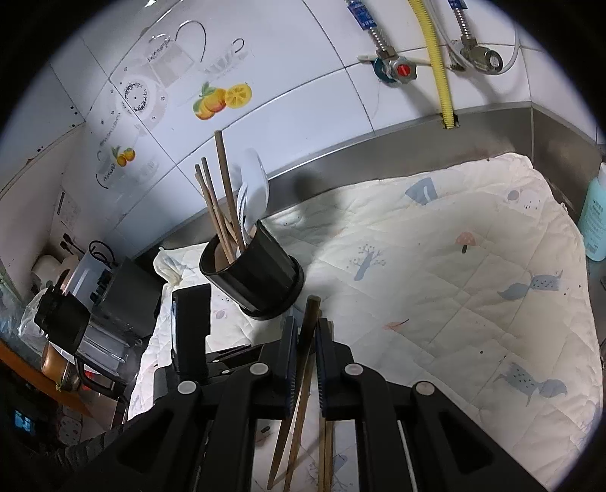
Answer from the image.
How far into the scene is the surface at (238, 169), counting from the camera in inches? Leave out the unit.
14.5
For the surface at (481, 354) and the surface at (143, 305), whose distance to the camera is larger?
surface at (143, 305)
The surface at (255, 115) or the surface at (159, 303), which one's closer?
surface at (255, 115)
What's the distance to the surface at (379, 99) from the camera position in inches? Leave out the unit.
10.3
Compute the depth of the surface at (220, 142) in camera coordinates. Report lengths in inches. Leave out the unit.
7.1
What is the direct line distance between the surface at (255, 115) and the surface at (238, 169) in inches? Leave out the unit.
4.1
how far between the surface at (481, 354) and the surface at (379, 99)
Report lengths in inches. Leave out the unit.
13.4
